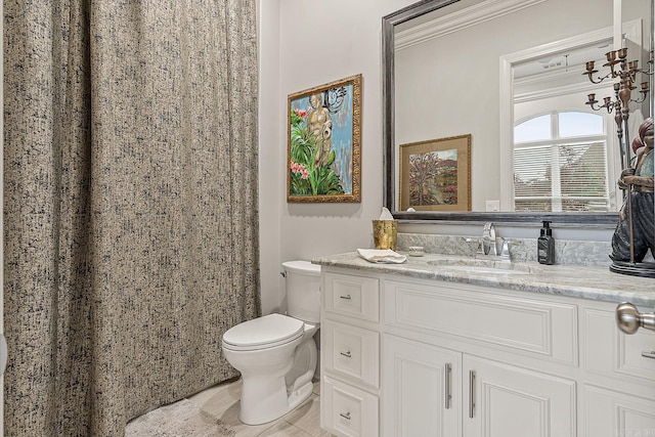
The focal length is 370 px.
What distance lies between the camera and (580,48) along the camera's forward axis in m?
1.50

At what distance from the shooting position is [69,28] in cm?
167

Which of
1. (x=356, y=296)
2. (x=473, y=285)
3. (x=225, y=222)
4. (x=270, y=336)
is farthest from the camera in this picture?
(x=225, y=222)

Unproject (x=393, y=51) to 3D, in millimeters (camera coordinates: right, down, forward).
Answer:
(362, -914, 2023)

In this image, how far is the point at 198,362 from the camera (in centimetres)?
215

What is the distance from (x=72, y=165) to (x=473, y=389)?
1.92 meters

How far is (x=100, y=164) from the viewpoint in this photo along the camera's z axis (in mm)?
1691

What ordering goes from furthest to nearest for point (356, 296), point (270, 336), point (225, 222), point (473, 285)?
point (225, 222) → point (270, 336) → point (356, 296) → point (473, 285)

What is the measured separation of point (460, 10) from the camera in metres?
1.80

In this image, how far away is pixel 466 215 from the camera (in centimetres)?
178

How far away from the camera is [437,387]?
4.46 ft

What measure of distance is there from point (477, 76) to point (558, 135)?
1.52 feet

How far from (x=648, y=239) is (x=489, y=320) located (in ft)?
1.93

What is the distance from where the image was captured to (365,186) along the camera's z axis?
7.11 ft

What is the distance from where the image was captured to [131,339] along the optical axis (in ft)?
6.07

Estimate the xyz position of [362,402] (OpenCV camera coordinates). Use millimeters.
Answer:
(149, 779, 1562)

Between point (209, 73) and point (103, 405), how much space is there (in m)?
1.81

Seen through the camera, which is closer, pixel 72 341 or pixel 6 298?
pixel 6 298

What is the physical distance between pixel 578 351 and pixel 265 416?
147cm

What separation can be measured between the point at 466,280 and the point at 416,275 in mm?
187

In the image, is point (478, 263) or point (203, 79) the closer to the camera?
point (478, 263)

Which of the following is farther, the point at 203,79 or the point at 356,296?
the point at 203,79

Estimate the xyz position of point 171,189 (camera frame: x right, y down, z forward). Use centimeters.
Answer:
(-85, -16, 202)
